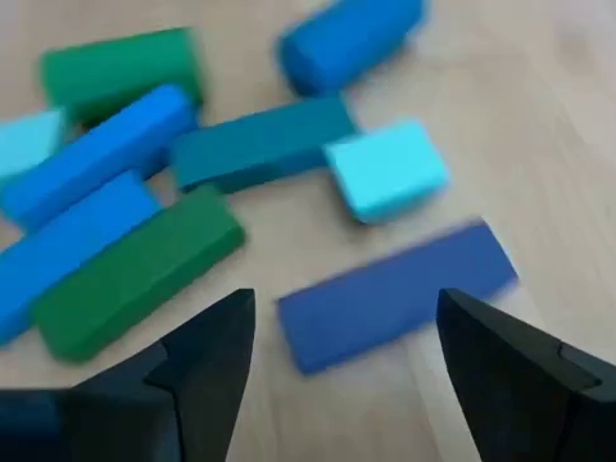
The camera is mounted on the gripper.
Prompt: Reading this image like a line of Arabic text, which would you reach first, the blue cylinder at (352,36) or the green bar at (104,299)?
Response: The blue cylinder.

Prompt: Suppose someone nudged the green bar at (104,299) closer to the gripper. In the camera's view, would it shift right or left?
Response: Right.

